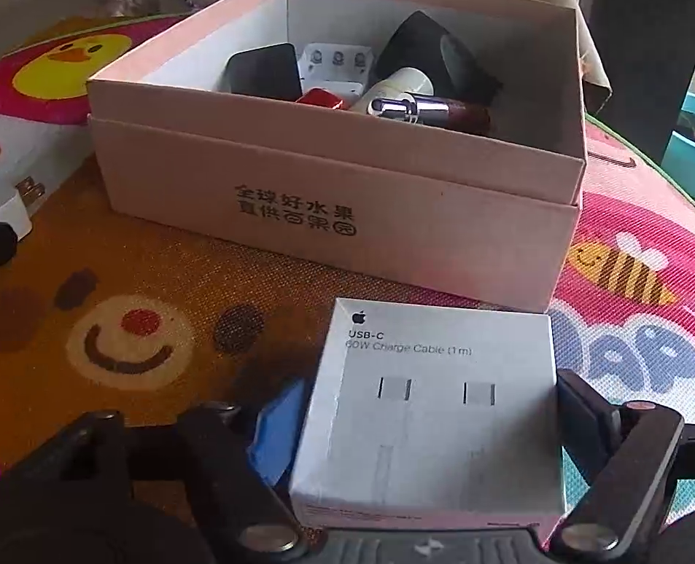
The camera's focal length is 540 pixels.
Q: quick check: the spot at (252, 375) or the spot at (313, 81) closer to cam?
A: the spot at (252, 375)
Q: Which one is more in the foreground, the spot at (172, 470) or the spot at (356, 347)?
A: the spot at (172, 470)
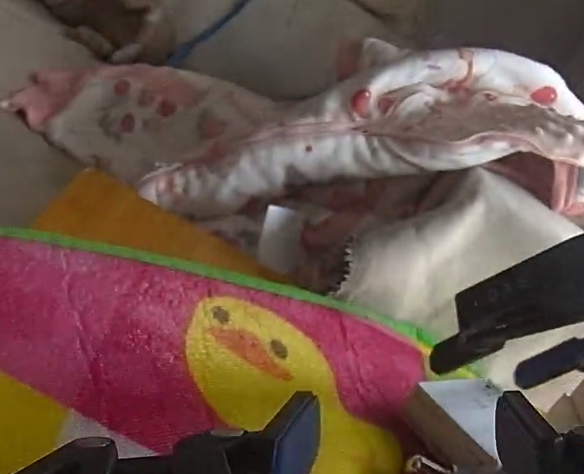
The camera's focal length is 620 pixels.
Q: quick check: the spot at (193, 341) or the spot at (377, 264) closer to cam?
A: the spot at (193, 341)
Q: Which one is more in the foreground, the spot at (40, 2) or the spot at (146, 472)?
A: the spot at (146, 472)
